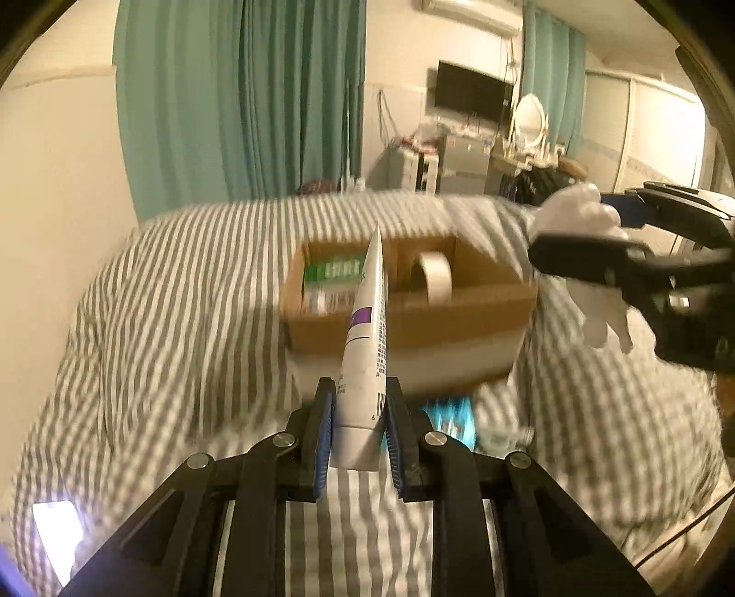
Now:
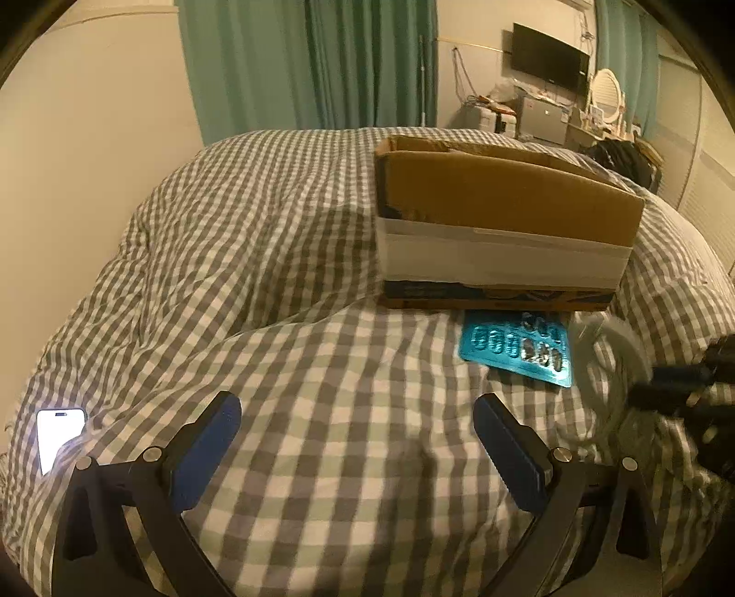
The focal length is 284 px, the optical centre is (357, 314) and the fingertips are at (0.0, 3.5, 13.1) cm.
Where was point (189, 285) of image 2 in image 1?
[145, 399]
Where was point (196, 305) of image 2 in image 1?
[155, 419]
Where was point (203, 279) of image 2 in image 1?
[156, 393]
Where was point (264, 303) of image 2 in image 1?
[210, 412]
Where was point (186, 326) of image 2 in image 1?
[152, 440]
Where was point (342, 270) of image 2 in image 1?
[270, 373]
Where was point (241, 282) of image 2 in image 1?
[188, 391]
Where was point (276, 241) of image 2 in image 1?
[211, 346]
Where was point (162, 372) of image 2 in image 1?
[142, 479]
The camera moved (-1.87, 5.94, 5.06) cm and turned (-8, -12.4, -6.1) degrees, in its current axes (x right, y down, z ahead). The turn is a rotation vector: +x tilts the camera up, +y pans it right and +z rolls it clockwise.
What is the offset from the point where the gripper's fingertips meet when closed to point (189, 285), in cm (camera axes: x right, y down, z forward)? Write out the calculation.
Same point in image 1: (145, 399)
Lens distortion: too large to triangulate
Depth: about 22.8 cm
Right of the camera: about -15.5 cm
Down from the camera: about -2.7 cm
Offset = (right, down, depth) - fingertips = (-15.5, -2.7, 22.8) - (0.0, 3.5, 13.1) = (-15.5, -6.2, 9.7) cm
Would the fingertips close on that exact spot? no
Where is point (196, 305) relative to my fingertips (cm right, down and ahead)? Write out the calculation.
Same point in image 1: (155, 419)
Lens distortion: too large to triangulate
Depth: about 21.4 cm
Right of the camera: about -13.7 cm
Down from the camera: about -0.8 cm
Offset = (right, down, depth) - fingertips = (-13.7, -0.8, 21.4) - (0.0, 3.5, 13.1) = (-13.7, -4.3, 8.3) cm
Would the fingertips close on that exact spot? no
